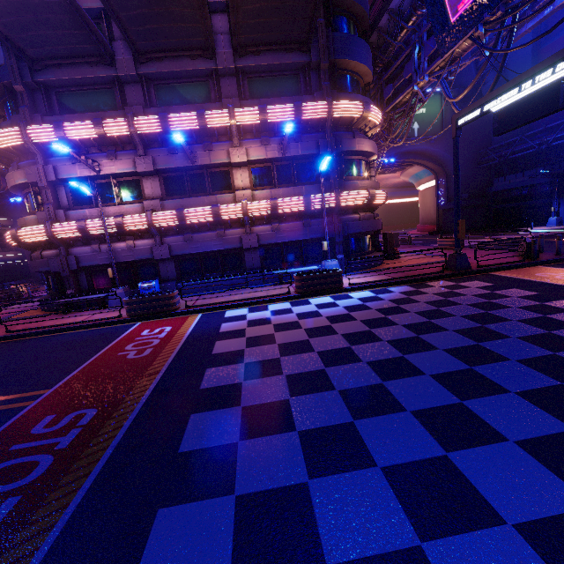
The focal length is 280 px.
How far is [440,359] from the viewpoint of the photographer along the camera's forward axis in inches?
237

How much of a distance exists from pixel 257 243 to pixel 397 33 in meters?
16.3

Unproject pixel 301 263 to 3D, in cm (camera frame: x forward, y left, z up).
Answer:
(1742, -122, 117)

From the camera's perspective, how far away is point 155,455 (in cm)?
425

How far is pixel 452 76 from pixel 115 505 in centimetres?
2335

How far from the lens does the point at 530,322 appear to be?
289 inches

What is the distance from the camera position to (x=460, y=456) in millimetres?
3586

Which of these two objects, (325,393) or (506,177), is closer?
(325,393)

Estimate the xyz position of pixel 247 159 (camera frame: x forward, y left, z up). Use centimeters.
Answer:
(1564, 193, 682)

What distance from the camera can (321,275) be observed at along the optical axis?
1293cm

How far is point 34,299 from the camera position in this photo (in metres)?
22.5

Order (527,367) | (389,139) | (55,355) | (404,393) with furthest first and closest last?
(389,139) > (55,355) > (527,367) > (404,393)

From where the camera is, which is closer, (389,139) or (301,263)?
(301,263)

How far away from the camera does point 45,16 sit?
11.5m

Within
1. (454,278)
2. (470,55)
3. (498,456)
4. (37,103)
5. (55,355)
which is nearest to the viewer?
(498,456)

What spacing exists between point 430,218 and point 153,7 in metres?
48.1

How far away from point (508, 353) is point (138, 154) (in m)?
17.2

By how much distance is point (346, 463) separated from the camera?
3.69 meters

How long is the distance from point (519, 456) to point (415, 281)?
1065 cm

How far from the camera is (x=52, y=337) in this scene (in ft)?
37.4

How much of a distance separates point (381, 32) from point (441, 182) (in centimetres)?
3078

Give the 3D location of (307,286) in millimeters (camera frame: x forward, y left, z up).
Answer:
(12977, -1196, -223)

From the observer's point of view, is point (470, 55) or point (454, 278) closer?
point (454, 278)
